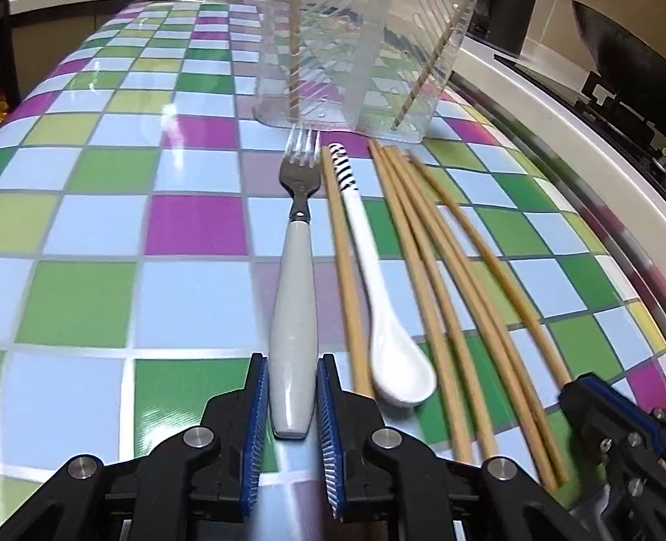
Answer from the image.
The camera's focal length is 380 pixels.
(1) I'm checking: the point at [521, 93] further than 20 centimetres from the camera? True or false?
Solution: true
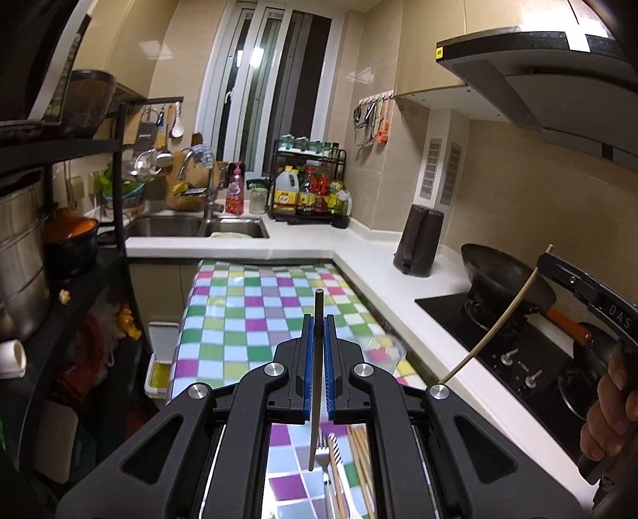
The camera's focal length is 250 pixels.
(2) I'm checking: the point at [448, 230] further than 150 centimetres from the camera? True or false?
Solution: false
